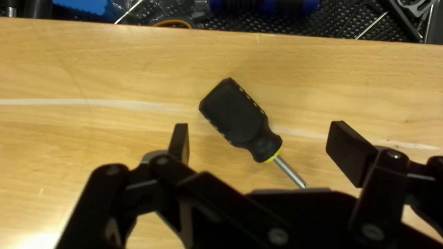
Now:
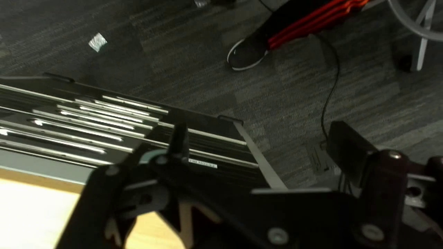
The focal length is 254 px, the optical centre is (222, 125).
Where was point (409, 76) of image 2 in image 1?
out of view
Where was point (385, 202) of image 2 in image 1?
on the gripper
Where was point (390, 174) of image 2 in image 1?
on the gripper
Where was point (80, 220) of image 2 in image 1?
on the gripper
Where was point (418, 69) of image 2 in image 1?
out of view
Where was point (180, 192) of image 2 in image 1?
on the gripper
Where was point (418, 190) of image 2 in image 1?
on the gripper
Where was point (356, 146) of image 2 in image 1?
on the gripper
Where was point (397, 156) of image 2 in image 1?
on the gripper
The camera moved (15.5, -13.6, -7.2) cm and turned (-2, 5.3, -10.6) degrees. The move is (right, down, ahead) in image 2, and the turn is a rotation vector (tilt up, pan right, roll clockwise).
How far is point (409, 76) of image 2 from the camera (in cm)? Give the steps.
In image 1: out of view, so can't triangulate
Depth ≈ 119.0 cm
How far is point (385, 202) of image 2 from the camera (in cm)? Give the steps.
In image 1: it moves with the camera, so can't triangulate
Depth ≈ 7.9 cm
